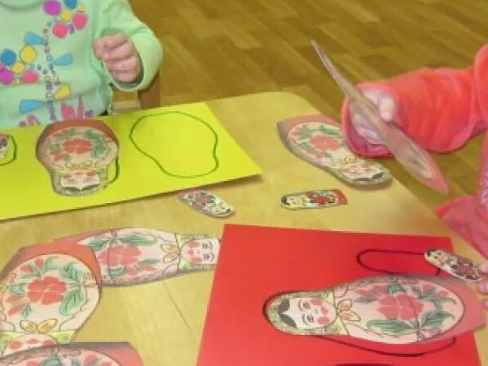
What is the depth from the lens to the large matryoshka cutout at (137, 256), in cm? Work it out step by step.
Edge pixels: (95, 259), (220, 247)
Actual size parallel to the image plane ≈ 10.7 cm
Apparent size = √((220 − 95)² + (259 − 247)²) = 126 px
Focal length ≈ 820 px
Depth = focal length × actual size ÷ apparent size = 820 × 10.7 ÷ 126 = 69.6 cm
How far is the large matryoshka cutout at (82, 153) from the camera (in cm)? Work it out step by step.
Edge pixels: (35, 150), (119, 150)
Actual size parallel to the image plane ≈ 8.7 cm
Apparent size = 119 − 35 = 84 px
Depth = focal length × actual size ÷ apparent size = 820 × 8.7 ÷ 84 = 84.9 cm
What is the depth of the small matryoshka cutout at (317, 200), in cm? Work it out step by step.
Edge pixels: (280, 202), (346, 197)
Actual size parallel to the image plane ≈ 6.3 cm
Apparent size = √((346 − 280)² + (202 − 197)²) = 66 px
Depth = focal length × actual size ÷ apparent size = 820 × 6.3 ÷ 66 = 78.3 cm
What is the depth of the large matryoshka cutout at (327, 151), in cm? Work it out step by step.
Edge pixels: (278, 122), (389, 184)
Actual size parallel to the image plane ≈ 13.4 cm
Apparent size = √((389 − 278)² + (184 − 122)²) = 127 px
Depth = focal length × actual size ÷ apparent size = 820 × 13.4 ÷ 127 = 86.5 cm
